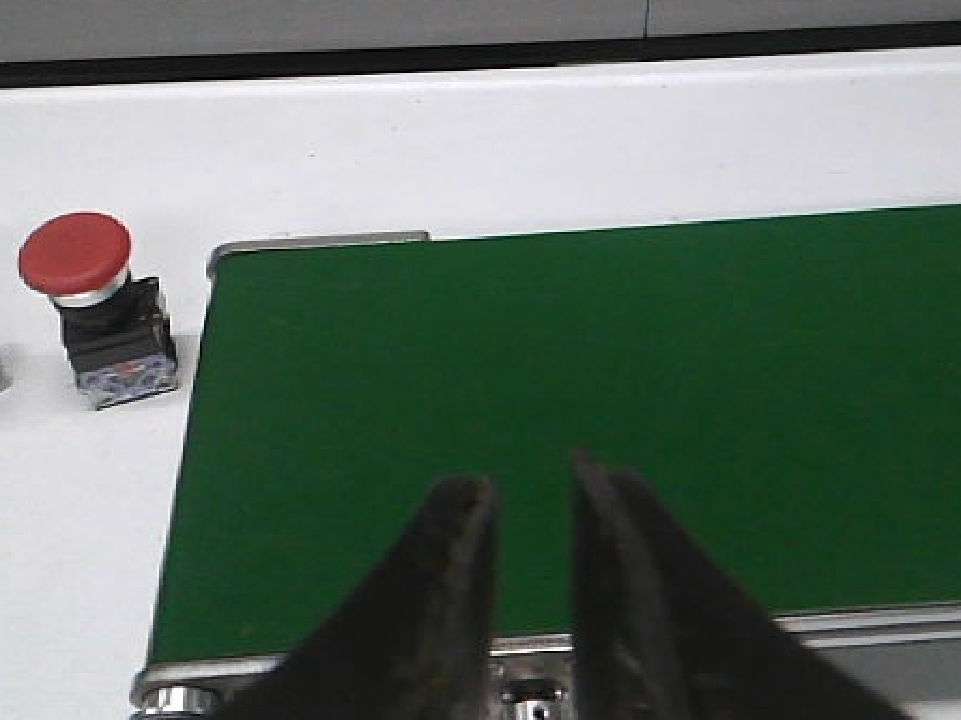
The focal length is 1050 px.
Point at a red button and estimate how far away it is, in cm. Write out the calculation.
Pixel: (76, 254)
Edge pixels: (20, 254), (127, 254)
Apparent size = 127 - 20 = 107 px
Actual size ≈ 3.7 cm
Depth = focal length * actual size / apparent size = 1050 * 3.7 / 107 = 36.3 cm
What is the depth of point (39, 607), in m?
0.366
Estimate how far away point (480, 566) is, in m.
0.102
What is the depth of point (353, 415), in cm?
33.5
